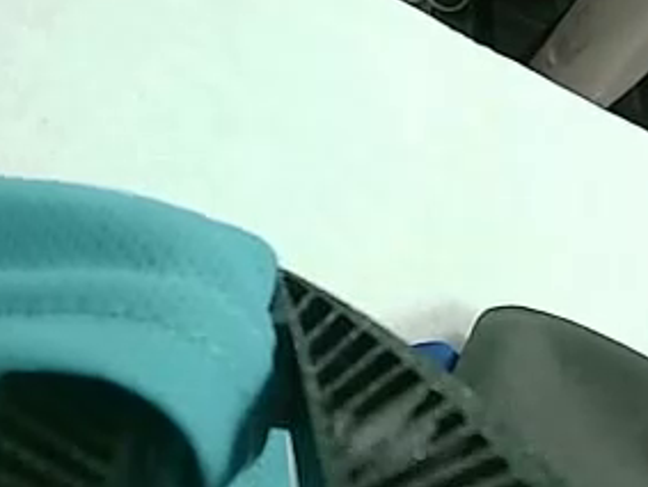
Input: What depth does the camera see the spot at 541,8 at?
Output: approx. 178.2 centimeters
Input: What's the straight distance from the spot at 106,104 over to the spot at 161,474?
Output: approx. 25.6 centimeters
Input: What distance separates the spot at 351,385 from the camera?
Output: approx. 10.9 centimeters
